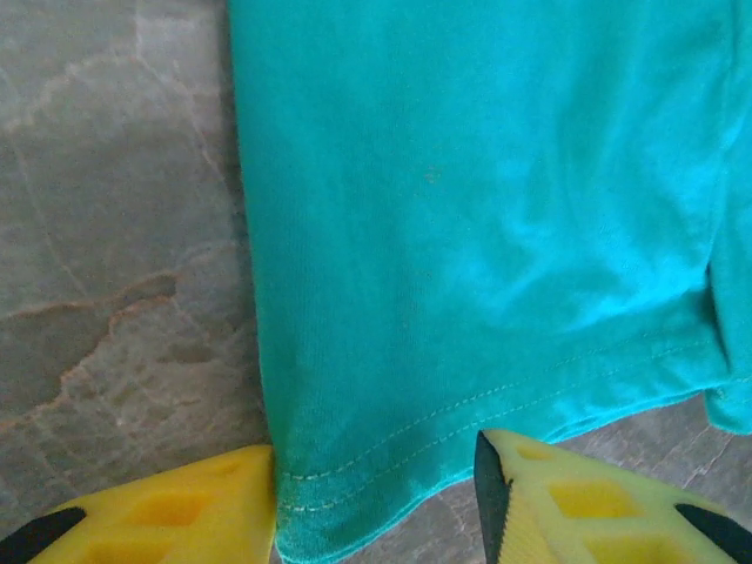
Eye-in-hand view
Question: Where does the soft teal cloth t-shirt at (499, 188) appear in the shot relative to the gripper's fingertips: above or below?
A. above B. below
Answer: A

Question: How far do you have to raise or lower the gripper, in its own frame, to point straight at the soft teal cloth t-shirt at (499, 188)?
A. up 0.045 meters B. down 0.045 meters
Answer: A

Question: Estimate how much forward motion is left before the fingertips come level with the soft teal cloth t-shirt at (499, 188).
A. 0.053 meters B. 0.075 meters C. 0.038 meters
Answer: C

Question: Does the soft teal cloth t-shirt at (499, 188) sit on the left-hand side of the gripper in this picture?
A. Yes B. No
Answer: B

